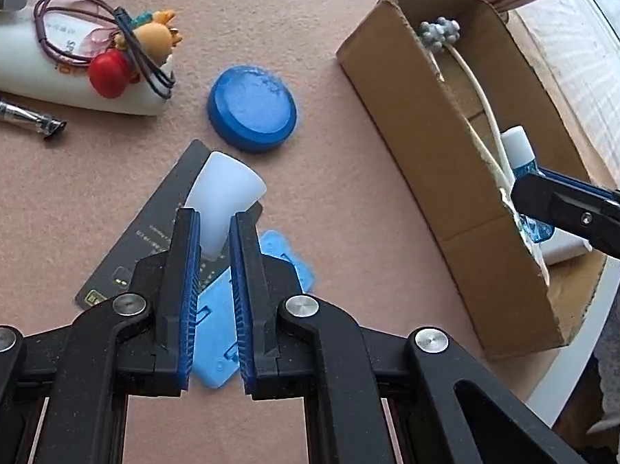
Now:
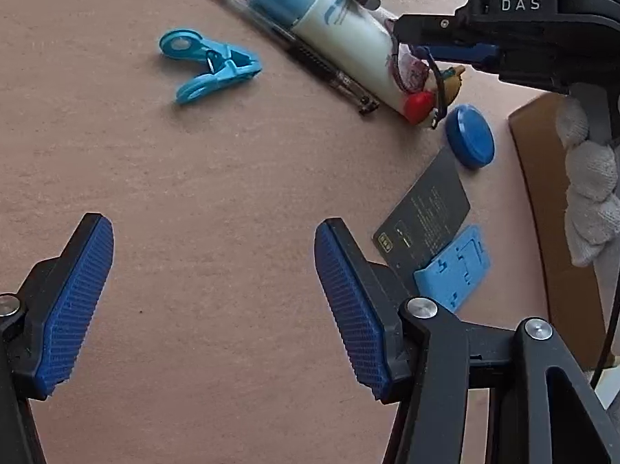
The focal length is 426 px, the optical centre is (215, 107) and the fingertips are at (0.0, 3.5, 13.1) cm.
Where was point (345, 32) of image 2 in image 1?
out of view
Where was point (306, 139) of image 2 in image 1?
out of view
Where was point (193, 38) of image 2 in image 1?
out of view
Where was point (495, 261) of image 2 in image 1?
[331, 267]
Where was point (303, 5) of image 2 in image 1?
out of view
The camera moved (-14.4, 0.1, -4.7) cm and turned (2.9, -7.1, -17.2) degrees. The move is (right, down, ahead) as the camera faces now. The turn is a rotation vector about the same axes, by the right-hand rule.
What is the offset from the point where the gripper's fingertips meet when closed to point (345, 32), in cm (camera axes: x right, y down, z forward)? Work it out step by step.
Same point in image 1: out of view, so can't triangulate
Estimated depth ~ 23.1 cm
Right of the camera ~ 7.4 cm
Down from the camera ~ -4.2 cm
From the fingertips = (right, down, depth) - fingertips = (7.4, -4.2, 23.1) - (0.0, 3.5, 13.1) = (7.4, -7.7, 10.0) cm
Would closing now pinch that exact spot? no
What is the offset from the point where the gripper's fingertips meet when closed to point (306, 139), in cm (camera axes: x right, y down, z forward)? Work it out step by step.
Same point in image 1: out of view, so can't triangulate
Estimated depth ~ 21.6 cm
Right of the camera = (x - centre x) * depth / focal length = (306 - 215) * 21.6 / 426 = 4.6 cm
Down from the camera = (y - centre y) * depth / focal length = (139 - 107) * 21.6 / 426 = 1.6 cm
From the fingertips = (right, down, depth) - fingertips = (4.6, 1.6, 21.6) - (0.0, 3.5, 13.1) = (4.6, -1.9, 8.5) cm
Would closing now pinch that exact spot? no
